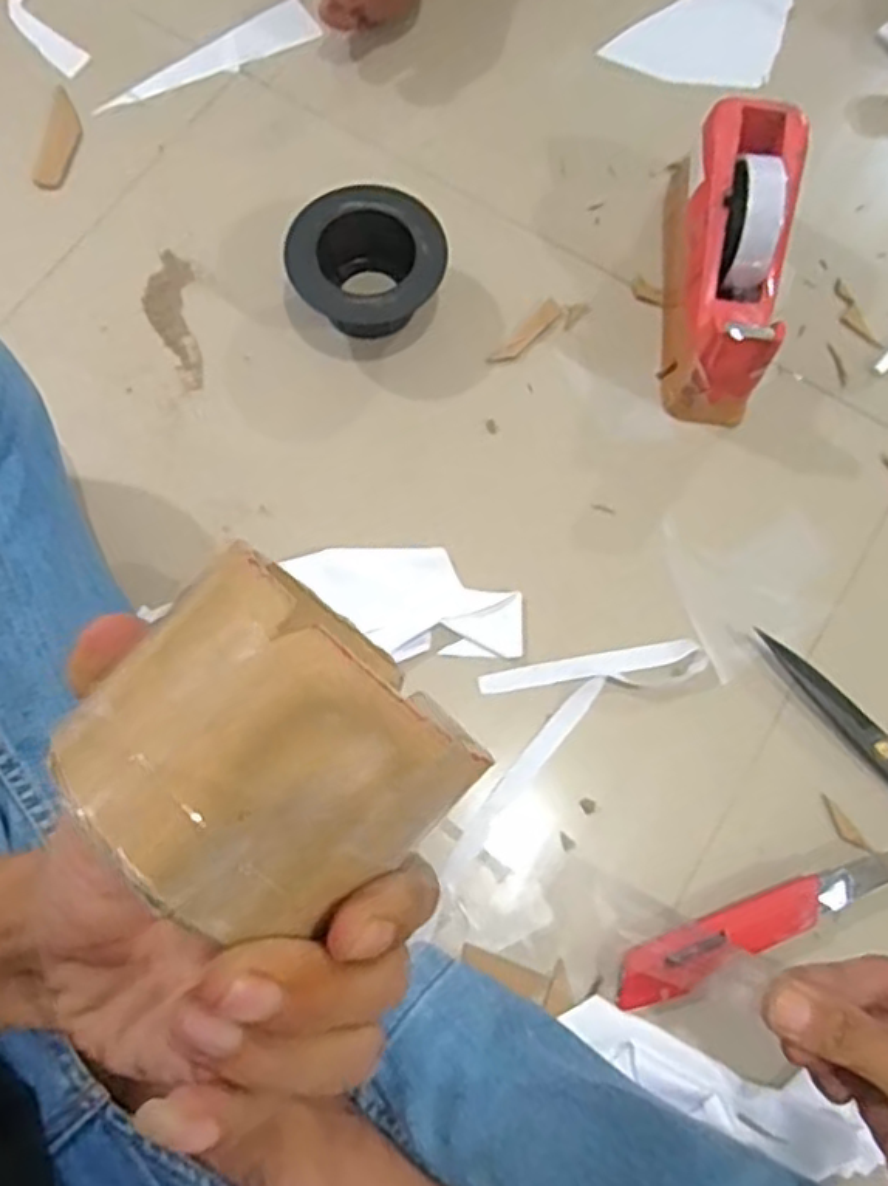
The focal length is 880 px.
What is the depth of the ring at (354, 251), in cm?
61.6
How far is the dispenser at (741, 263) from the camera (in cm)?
60.4
